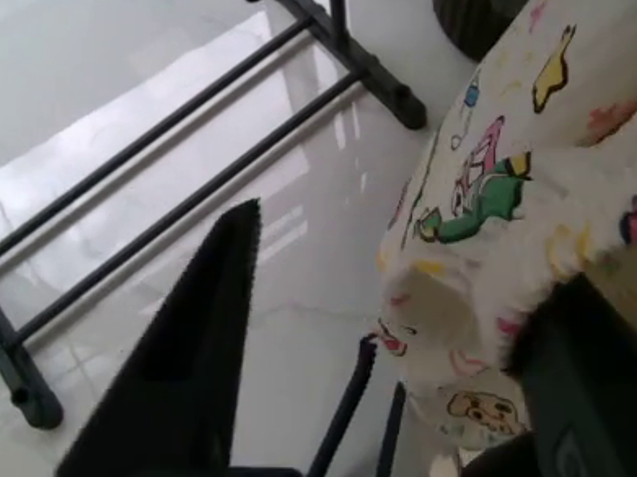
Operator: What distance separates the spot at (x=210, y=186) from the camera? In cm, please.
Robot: 79.5
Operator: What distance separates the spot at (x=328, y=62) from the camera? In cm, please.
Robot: 87.0
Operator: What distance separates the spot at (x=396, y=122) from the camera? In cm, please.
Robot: 82.8
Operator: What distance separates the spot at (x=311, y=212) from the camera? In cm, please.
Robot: 79.2
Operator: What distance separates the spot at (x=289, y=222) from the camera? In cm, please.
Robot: 79.1
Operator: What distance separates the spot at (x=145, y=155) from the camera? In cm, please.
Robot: 84.3
